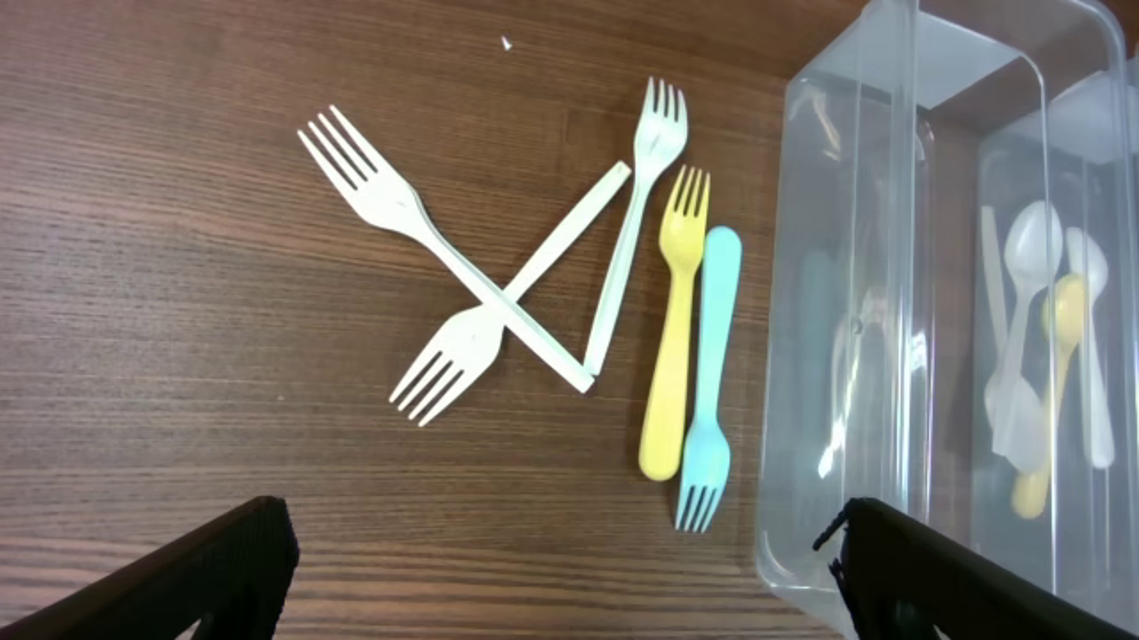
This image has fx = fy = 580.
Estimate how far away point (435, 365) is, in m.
0.252
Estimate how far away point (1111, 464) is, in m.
0.350
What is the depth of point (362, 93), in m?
0.271
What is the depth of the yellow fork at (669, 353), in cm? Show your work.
True size: about 16.4 cm
Edge pixels: (656, 478), (689, 169)
Size in pixels = sqrt((689 - 656)^2 + (478 - 169)^2) = 311 px
Distance = focal length * true size / size in pixels = 580 * 16.4 / 311 = 30.6 cm
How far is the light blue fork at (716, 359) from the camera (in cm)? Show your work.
True size: about 15.6 cm
Edge pixels: (699, 530), (730, 229)
Size in pixels = sqrt((730 - 699)^2 + (530 - 229)^2) = 303 px
Distance = focal length * true size / size in pixels = 580 * 15.6 / 303 = 29.9 cm
